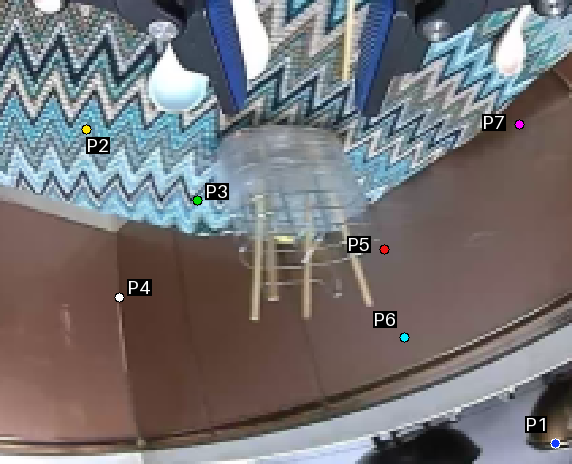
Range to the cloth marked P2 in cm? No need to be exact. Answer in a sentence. The camera is separated from the cloth marked P2 by 34 centimetres.
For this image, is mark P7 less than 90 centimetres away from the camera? Yep.
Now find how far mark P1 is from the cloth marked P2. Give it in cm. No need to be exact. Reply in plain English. Straight-line distance, the cloth marked P2 to mark P1: 82 centimetres.
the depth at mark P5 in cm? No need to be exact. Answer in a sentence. From the viewpoint of this photo, mark P5 is 60 centimetres away.
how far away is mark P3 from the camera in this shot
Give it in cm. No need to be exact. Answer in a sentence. The distance between the lens and mark P3 is 50 centimetres.
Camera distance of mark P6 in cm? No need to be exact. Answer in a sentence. Along the camera's viewing axis, mark P6 is 54 centimetres out.
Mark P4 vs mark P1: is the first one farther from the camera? Yep.
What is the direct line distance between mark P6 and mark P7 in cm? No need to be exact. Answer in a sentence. The straight-line distance between mark P6 and mark P7 is 36 centimetres.
